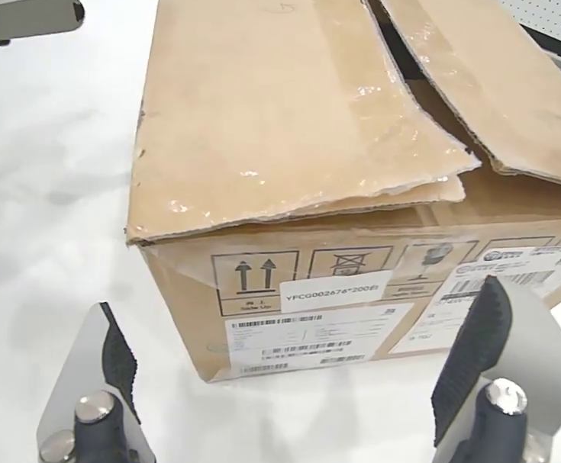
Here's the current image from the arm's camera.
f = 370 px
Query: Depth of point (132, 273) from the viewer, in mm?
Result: That's 305 millimetres.
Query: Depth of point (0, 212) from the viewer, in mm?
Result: That's 333 millimetres.
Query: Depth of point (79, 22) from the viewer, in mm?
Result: That's 225 millimetres.
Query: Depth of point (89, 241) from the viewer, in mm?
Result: That's 322 millimetres.
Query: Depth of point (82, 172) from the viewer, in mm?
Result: That's 371 millimetres.
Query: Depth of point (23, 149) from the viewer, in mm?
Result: That's 382 millimetres.
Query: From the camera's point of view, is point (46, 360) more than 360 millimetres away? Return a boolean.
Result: false
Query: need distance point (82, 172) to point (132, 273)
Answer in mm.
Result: Looks like 132 millimetres.
